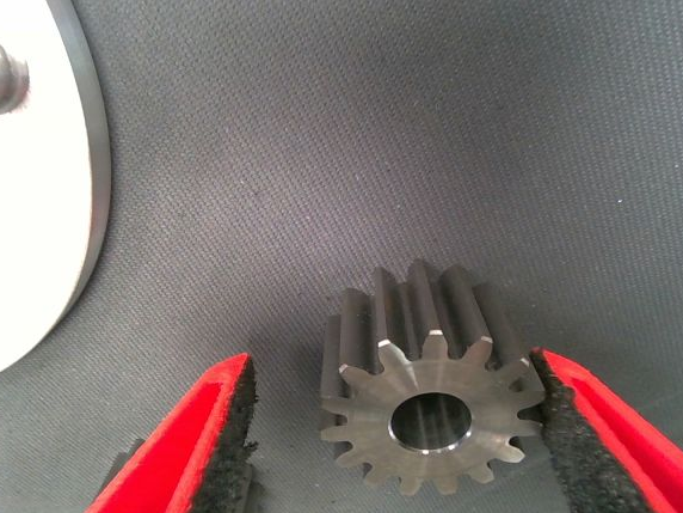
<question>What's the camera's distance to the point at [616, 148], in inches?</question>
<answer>That's 3.3 in.</answer>
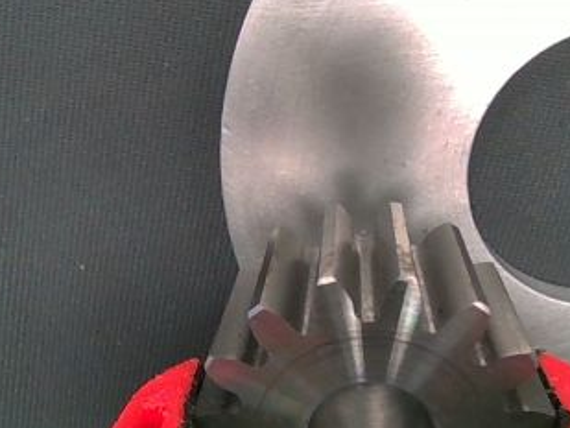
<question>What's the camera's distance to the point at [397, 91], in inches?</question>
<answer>That's 4.5 in.</answer>
